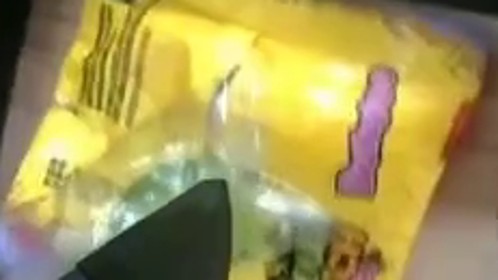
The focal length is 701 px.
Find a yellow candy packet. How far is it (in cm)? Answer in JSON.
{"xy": [262, 153], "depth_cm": 12.9}
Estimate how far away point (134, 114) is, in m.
0.13
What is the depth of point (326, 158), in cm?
12.6
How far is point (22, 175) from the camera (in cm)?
14.1
